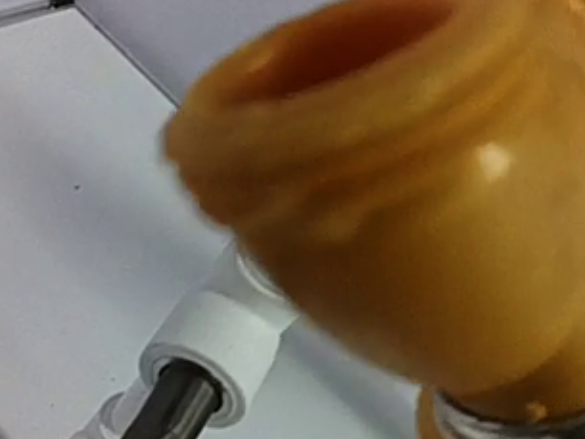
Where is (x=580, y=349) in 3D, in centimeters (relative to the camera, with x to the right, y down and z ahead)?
(3.1, 1.4, 6.5)

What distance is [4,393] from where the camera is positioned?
1.490 feet

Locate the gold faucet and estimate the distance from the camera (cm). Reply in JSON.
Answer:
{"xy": [465, 219], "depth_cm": 5.6}

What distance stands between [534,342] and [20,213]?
57.1 centimetres

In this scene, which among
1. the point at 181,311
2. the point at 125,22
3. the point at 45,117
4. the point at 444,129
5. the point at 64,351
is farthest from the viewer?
the point at 125,22

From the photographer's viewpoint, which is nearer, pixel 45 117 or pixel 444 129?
pixel 444 129

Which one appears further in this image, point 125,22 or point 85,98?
point 125,22

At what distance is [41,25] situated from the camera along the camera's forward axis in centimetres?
74.0

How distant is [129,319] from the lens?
0.557 m

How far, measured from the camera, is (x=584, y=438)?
6.9 cm

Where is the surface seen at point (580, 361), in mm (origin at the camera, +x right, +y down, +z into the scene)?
(31, 16, 66)

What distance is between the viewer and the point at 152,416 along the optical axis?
18.5cm

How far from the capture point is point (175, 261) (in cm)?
62.4

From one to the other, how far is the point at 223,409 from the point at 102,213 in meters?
0.449

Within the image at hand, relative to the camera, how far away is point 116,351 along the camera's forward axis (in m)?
0.530

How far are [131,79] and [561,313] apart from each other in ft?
2.475

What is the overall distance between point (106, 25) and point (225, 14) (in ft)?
0.641

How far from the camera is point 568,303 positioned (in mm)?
62
